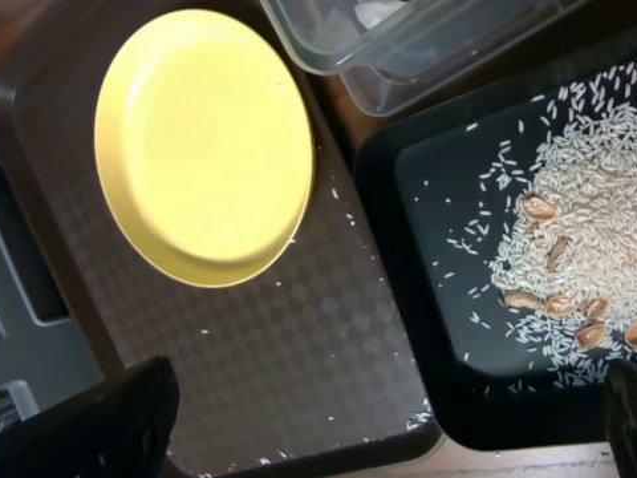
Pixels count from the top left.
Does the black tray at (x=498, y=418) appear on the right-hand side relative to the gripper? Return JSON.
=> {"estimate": true}
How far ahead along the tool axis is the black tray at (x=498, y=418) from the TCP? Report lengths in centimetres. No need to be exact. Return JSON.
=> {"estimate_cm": 12}
